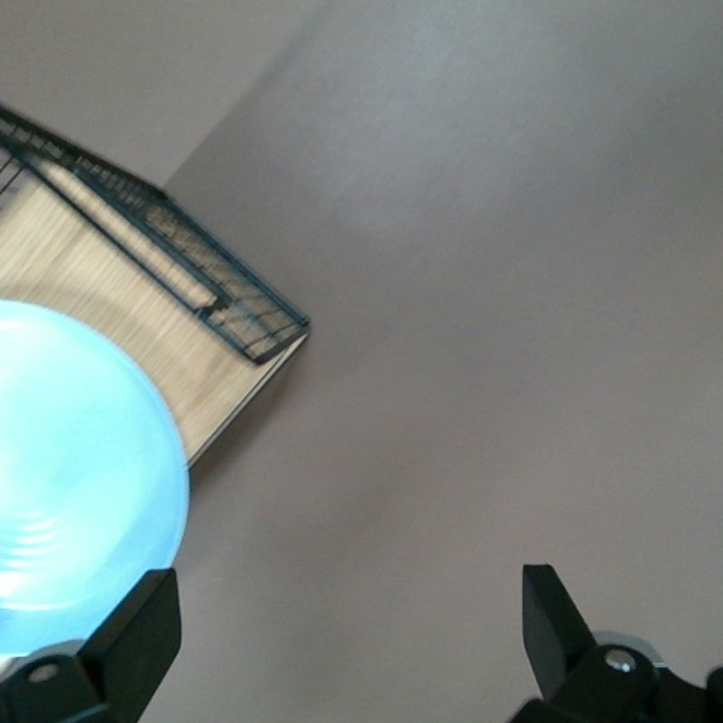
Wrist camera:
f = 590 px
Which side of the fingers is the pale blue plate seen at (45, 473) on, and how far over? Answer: I'd say 16.8 cm to the left.
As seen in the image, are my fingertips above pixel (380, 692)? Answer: Yes.
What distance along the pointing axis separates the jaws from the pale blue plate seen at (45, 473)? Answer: 14.0 cm.
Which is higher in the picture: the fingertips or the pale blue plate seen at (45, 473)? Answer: The pale blue plate seen at (45, 473) is higher in the picture.
